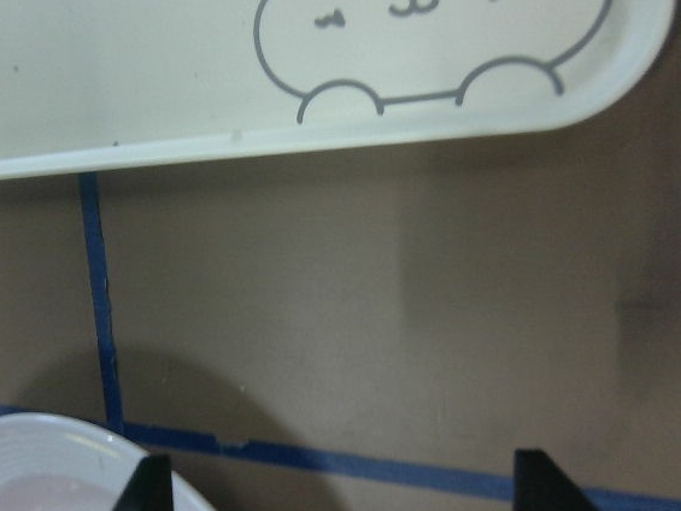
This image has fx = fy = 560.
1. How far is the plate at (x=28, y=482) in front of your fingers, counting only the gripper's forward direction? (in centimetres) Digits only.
9.3
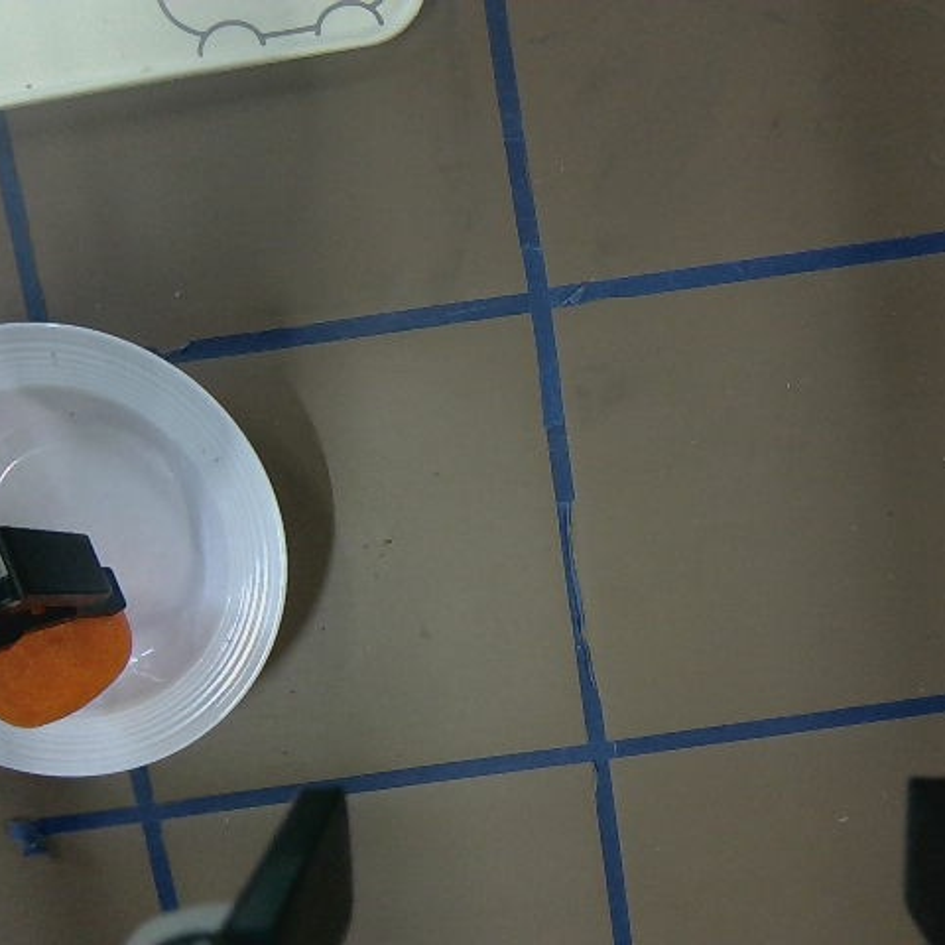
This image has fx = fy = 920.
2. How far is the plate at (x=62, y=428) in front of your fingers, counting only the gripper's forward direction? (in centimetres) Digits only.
29.5
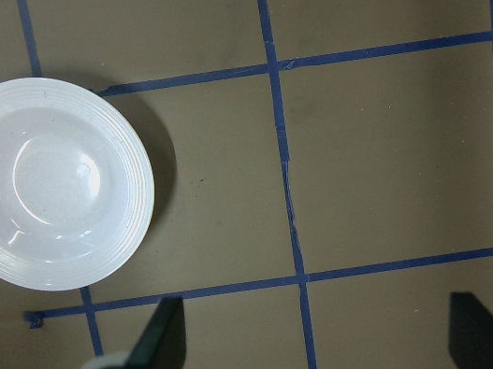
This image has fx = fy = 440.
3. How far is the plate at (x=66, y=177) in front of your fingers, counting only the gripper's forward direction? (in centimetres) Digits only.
31.2
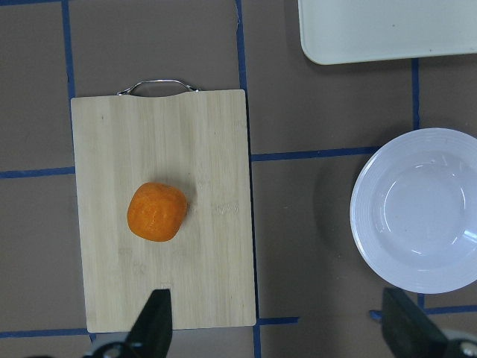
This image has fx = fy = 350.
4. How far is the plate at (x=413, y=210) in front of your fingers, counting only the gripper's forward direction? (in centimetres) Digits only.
33.7
